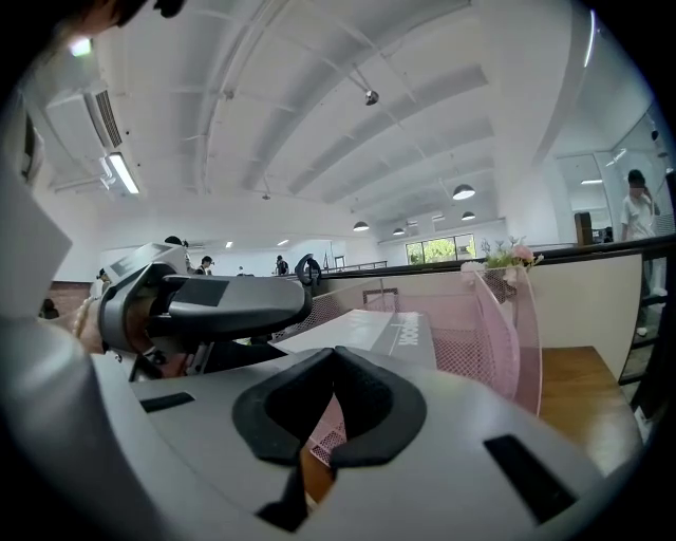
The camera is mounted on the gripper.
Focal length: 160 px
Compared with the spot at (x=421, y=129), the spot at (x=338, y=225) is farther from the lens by 3.04 metres.
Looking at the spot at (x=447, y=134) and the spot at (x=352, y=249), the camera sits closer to the spot at (x=447, y=134).
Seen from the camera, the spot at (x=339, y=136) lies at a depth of 2.77 metres.
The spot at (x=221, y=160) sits 2.44 metres from the camera.
